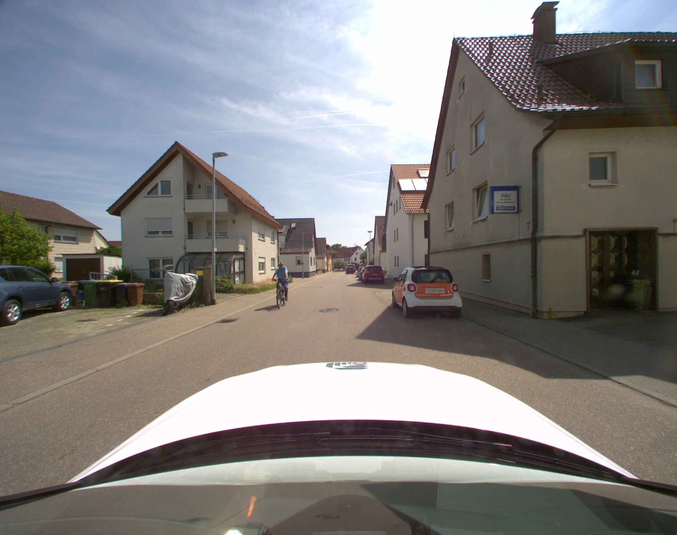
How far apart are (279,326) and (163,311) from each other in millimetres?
4614

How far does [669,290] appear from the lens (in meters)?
6.49

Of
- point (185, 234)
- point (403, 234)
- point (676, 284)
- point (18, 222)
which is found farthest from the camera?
point (403, 234)

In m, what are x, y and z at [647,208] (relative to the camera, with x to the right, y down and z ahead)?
(7.87, -1.48, 6.55)

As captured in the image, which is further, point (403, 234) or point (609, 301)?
point (403, 234)

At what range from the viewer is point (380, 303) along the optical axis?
1035cm

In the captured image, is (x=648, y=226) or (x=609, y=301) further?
(x=609, y=301)

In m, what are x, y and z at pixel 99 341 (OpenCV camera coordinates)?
(-5.19, 1.58, 5.39)

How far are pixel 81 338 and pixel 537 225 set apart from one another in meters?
11.4

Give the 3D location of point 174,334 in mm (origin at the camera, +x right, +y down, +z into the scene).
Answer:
(-3969, 1594, 5943)

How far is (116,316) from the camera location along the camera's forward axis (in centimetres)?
825

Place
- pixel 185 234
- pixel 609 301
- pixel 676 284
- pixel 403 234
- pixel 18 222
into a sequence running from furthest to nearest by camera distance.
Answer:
pixel 403 234, pixel 185 234, pixel 18 222, pixel 609 301, pixel 676 284

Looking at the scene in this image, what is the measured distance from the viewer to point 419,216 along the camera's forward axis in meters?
20.9

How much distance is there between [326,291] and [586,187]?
41.5 ft

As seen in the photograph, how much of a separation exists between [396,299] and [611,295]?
6.87 meters

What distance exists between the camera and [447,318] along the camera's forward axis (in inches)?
295

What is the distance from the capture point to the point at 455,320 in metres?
7.16

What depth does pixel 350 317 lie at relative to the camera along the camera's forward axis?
759 centimetres

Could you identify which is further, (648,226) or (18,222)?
(18,222)

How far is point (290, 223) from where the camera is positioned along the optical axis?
41851 millimetres

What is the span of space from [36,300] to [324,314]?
9084 mm

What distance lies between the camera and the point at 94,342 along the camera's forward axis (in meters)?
5.24

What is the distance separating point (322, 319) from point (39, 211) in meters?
31.6
